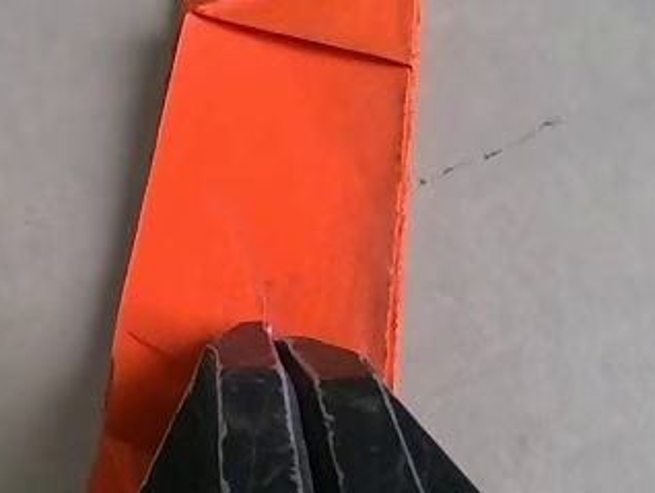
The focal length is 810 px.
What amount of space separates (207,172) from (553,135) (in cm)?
5.2

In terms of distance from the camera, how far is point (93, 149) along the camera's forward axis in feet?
0.38

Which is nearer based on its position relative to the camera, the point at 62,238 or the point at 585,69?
the point at 62,238

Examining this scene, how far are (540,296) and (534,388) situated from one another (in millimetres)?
13

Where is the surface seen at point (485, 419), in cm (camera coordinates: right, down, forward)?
(2.0, 2.2, 10.7)

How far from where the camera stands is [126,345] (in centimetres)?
10.2

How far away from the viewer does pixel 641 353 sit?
114 millimetres

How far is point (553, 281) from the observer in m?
0.12

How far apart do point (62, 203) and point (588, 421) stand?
0.08 meters

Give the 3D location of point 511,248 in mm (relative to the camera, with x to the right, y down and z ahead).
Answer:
(26, 0, 117)

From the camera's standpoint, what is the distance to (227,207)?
0.368 ft

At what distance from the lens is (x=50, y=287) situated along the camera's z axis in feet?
0.35

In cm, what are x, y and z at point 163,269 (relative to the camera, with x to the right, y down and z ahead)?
(-2.2, 0.3, 10.7)

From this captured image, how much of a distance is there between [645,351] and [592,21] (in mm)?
54

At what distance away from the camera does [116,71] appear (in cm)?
12.1

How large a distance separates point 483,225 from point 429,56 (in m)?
0.03

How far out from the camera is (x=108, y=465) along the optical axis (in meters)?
0.10

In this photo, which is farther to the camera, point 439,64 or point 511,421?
point 439,64

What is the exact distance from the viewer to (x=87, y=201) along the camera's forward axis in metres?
0.11

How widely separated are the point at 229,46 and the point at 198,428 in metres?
0.07
